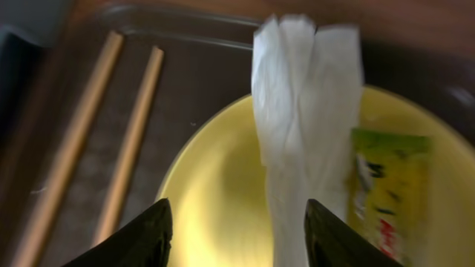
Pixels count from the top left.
<question>how much do i slide the jaws over and up or down so they're lined up on the dark brown serving tray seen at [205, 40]
A: left: 2.3 centimetres, then up: 5.9 centimetres
B: right: 2.3 centimetres, then down: 5.9 centimetres
C: right: 2.3 centimetres, then up: 5.9 centimetres
D: left: 2.3 centimetres, then down: 5.9 centimetres</question>
<answer>A</answer>
<question>The plate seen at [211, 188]: still ahead of the fingertips after they advance 6.4 centimetres in the direction they face?
A: Yes
B: No</question>
<answer>B</answer>
<question>please estimate depth for the dark brown serving tray
A: 17.8 centimetres
B: 28.4 centimetres
C: 45.3 centimetres</question>
<answer>A</answer>
<question>Does the plate lie left or right of the jaws?
A: left
B: right</question>
<answer>A</answer>
